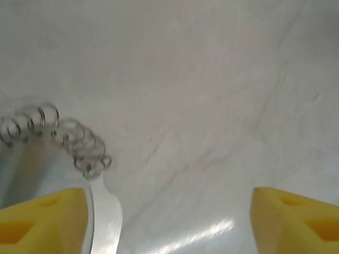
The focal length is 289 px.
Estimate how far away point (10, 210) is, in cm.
7.5
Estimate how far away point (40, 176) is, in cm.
20.0
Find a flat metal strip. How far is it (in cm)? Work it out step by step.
Pixel: (105, 228)
Endpoints: (93, 221), (121, 222)
Apparent size = √((121 - 93)² + (222 - 221)²) = 28 px
Actual size ≈ 2.1 cm
Depth = focal length · actual size / apparent size = 289 · 2.1 / 28 = 21.7 cm
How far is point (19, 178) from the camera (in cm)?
19.5
